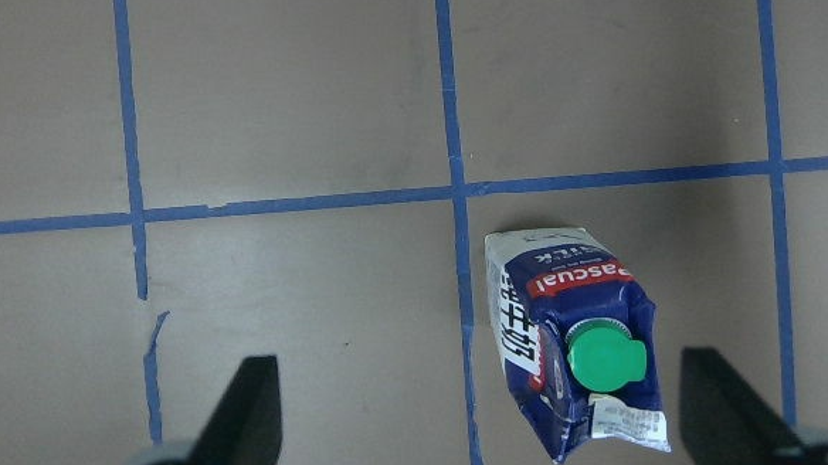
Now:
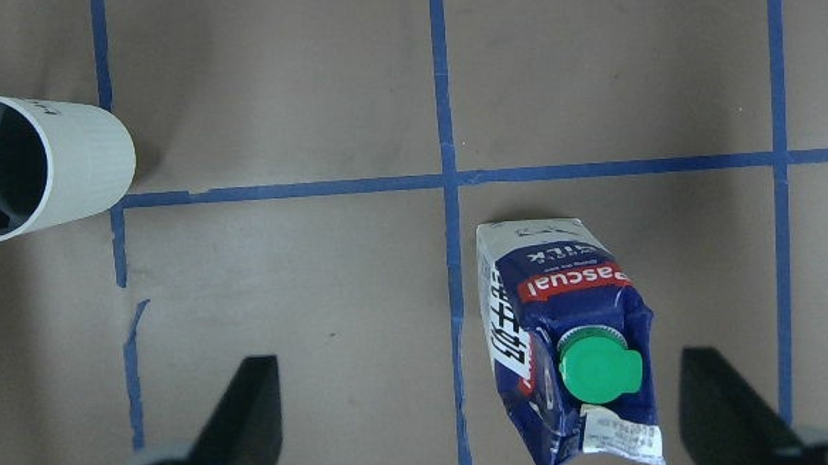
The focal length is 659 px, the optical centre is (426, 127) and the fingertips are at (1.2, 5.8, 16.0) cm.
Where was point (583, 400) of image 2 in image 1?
[591, 389]
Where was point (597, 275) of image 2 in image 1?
[602, 272]
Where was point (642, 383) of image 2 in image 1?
[647, 371]
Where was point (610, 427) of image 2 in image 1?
[617, 414]
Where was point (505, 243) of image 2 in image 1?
[513, 248]
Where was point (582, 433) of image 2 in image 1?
[590, 420]
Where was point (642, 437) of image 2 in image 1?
[648, 422]
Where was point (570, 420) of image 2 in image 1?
[579, 408]
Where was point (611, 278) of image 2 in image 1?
[615, 274]
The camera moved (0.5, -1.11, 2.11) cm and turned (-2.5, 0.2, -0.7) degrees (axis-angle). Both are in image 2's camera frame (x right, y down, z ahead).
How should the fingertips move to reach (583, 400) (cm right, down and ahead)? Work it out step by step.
In image 1: (591, 389)
Lens distortion: small
Without the rotation = (591, 389) rotated by (2.5, -0.2, 0.7) degrees = (583, 358)
Shift in y = 358 − 400 = -42 px
Pixels from centre = 358 − 127 = 231 px
Depth = (focal length × move down − pixels from centre × move ahead) ÷ shift = (659 × (-1.11) − 231 × 2.11) ÷ (-42) = (-731.49 − 487.41) ÷ (-42) = -1218.9 ÷ (-42) = 29.0 cm
Right of the camera = (x − centre x) × depth ÷ focal length = (583 − 426) × 29.0 ÷ 659 = 6.9 cm
Down from the camera = (y − centre y) × depth ÷ focal length = (400 − 127) × 29.0 ÷ 659 = 12.0 cm
Offset = (right, down, depth) − fingertips = (6.9, 12.0, 29.0) − (1.2, 5.8, 16.0) = (5.7, 6.2, 13.0) cm
Between the fingers? no
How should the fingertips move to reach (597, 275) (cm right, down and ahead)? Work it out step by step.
In image 1: (602, 272)
Lens distortion: small
Without the rotation = (602, 272) rotated by (2.5, -0.2, 0.7) degrees = (596, 244)
Shift in y = 244 − 275 = -31 px
Pixels from centre = 244 − 127 = 117 px
Depth = (focal length × move down − pixels from centre × move ahead) ÷ shift = (659 × (-1.11) − 117 × 2.11) ÷ (-31) = (-731.49 − 246.87) ÷ (-31) = -978.36 ÷ (-31) = 31.6 cm
Right of the camera = (x − centre x) × depth ÷ focal length = (597 − 426) × 31.6 ÷ 659 = 8.2 cm
Down from the camera = (y − centre y) × depth ÷ focal length = (275 − 127) × 31.6 ÷ 659 = 7.1 cm
Offset = (right, down, depth) − fingertips = (8.2, 7.1, 31.6) − (1.2, 5.8, 16.0) = (7.0, 1.3, 15.6) cm
Between the fingers? no
